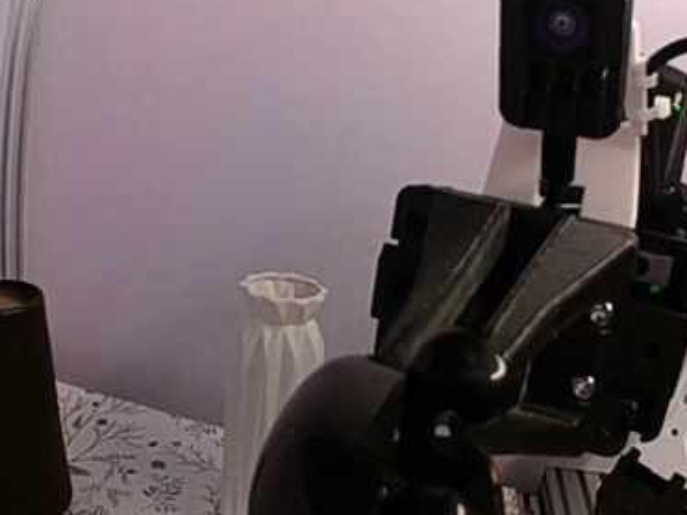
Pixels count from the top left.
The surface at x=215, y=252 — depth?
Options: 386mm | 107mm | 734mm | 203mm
734mm
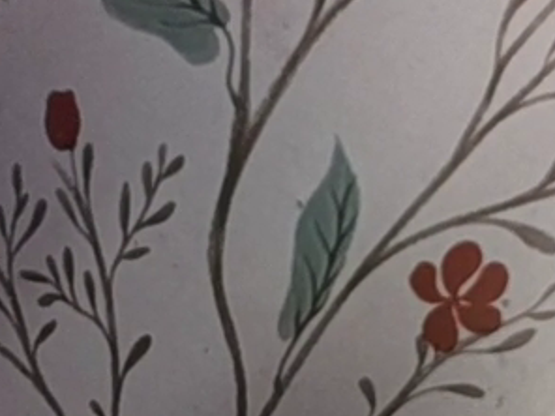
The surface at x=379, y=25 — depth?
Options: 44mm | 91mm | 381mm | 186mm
91mm
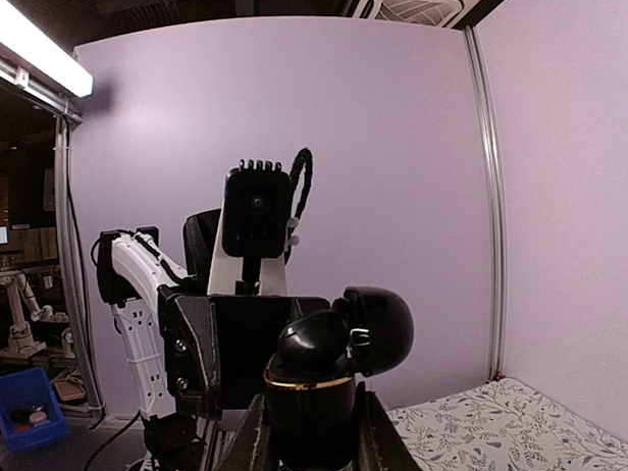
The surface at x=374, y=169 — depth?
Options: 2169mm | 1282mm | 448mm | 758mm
758mm
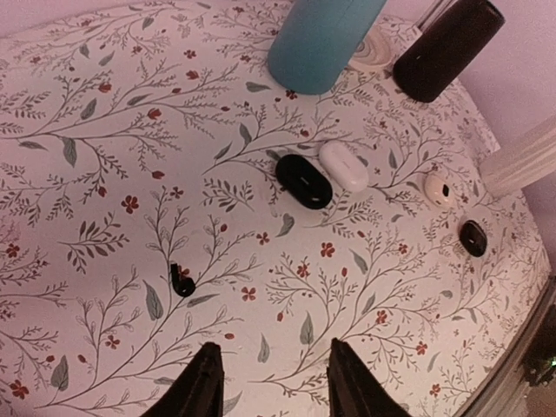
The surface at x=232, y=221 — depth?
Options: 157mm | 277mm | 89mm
277mm
